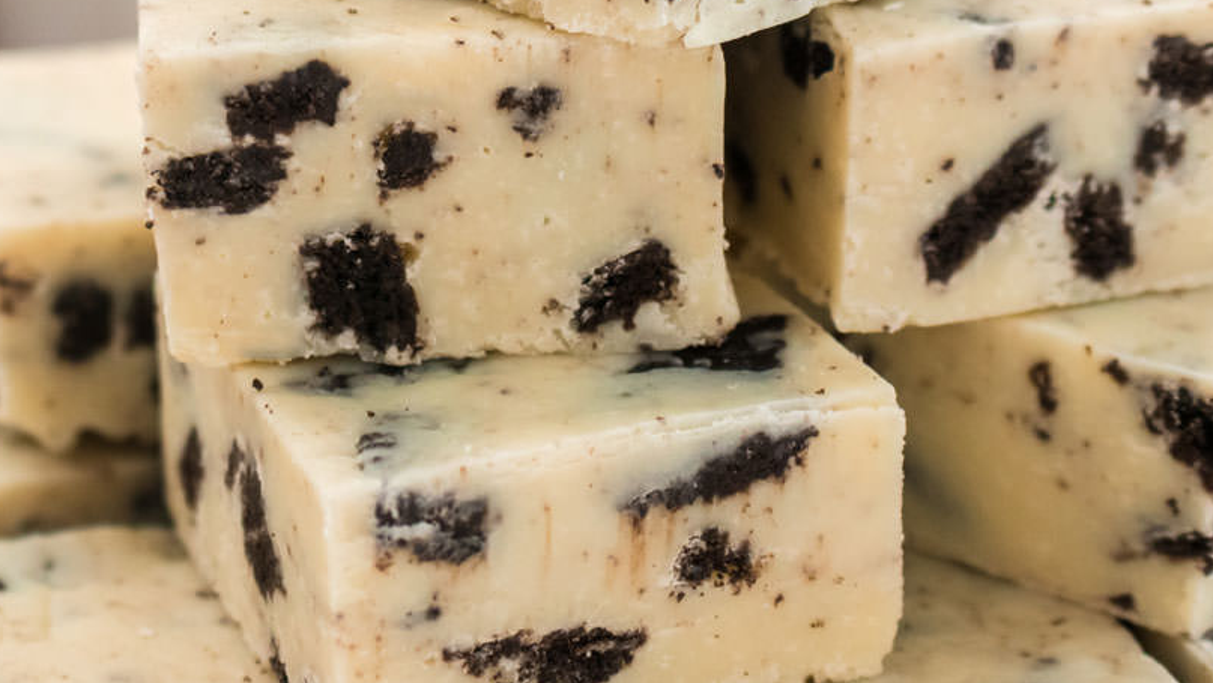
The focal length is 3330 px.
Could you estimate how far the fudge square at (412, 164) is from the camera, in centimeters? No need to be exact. 17 centimeters
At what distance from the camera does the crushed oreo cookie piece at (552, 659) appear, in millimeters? 173 millimeters
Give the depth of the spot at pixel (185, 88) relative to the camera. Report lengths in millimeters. 171 millimeters
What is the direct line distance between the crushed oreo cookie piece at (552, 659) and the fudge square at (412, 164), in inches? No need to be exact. 1 inch
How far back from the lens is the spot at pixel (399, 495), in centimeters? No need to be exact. 17 centimeters
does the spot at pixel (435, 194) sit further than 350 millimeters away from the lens no
